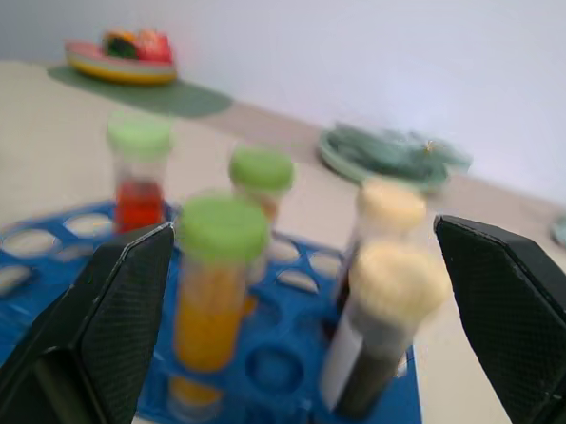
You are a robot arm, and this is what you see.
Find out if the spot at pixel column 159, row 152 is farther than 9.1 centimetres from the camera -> Yes
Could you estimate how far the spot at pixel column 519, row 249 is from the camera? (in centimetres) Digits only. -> 7.4
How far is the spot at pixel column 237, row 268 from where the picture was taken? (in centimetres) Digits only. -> 13.7
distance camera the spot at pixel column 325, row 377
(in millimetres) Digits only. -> 157
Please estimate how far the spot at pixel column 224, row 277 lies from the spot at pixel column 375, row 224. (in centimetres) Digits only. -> 8.6
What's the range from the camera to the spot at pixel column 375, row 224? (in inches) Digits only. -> 7.4
